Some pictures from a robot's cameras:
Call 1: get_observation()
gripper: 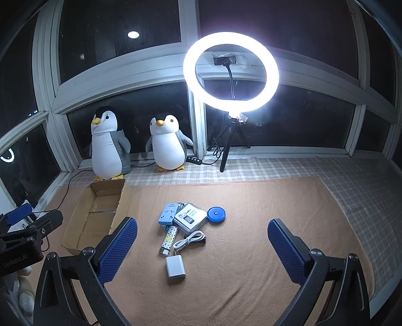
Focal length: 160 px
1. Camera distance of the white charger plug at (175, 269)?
About 10.7 in
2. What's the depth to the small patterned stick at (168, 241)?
About 13.4 in
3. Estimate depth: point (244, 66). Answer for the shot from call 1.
About 15.8 in
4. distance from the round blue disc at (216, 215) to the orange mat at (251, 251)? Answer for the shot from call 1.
About 5.2 in
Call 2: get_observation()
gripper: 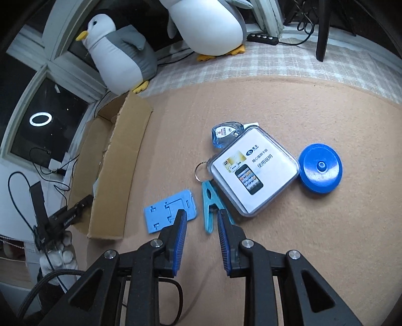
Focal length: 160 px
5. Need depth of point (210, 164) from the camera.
About 6.2 in
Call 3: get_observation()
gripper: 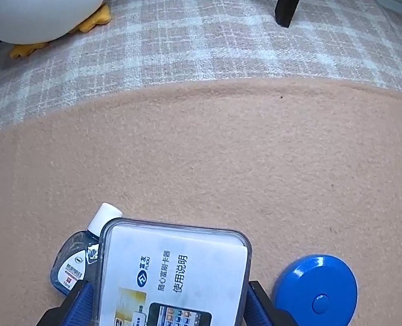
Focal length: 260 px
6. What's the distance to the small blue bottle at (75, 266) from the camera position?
About 4.3 in
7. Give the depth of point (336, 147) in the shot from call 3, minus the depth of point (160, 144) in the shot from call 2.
-3.6 in
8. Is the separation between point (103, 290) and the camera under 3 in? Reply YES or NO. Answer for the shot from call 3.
NO
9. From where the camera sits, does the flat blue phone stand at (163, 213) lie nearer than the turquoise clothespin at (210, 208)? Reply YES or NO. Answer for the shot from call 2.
NO
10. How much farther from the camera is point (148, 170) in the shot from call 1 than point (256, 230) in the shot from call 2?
18.3 in
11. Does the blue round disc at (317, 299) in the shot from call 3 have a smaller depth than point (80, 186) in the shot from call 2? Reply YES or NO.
YES
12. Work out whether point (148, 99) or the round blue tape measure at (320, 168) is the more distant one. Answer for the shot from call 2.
Point (148, 99)
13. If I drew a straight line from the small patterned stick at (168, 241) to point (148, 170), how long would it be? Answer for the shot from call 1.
About 13.7 in
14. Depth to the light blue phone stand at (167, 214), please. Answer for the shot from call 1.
About 15.0 in
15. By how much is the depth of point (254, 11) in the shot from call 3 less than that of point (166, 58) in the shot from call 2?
6.2 in
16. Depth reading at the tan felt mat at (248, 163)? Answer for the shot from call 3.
About 5.6 in
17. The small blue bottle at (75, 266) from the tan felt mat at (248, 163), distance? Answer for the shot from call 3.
About 4.3 in
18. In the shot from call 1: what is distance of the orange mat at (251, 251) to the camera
About 12.4 in
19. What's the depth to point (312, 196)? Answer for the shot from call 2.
About 4.8 in
